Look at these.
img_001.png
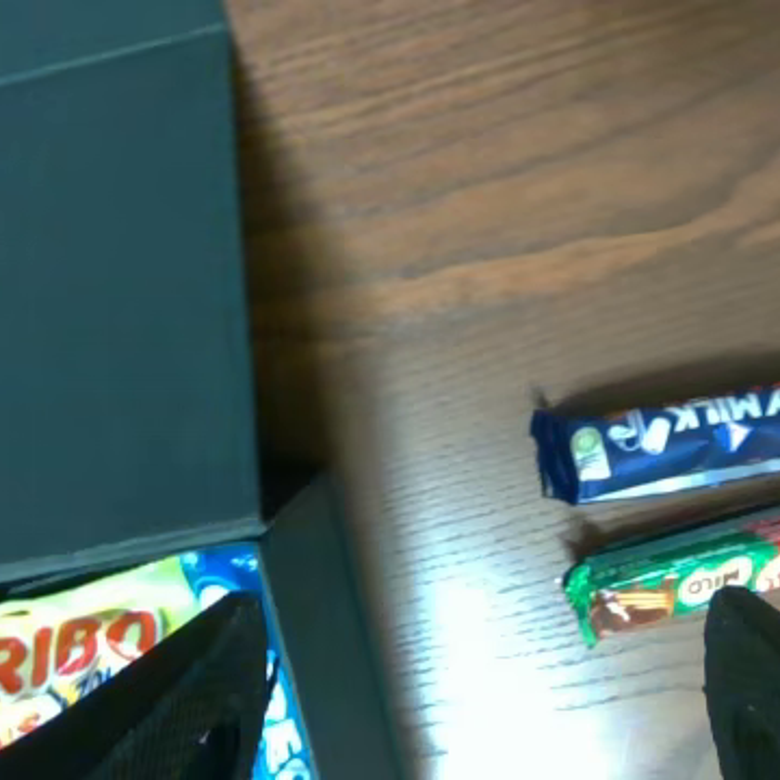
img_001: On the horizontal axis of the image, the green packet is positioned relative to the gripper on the right.
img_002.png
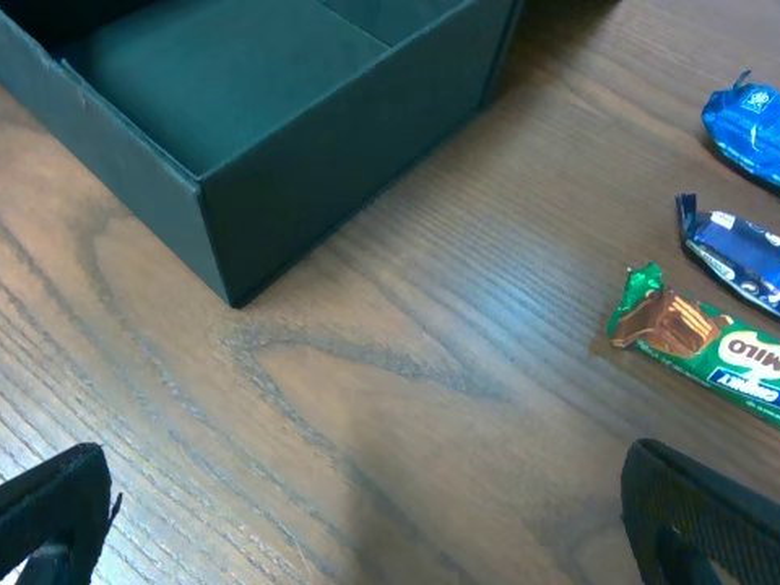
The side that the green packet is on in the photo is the right.
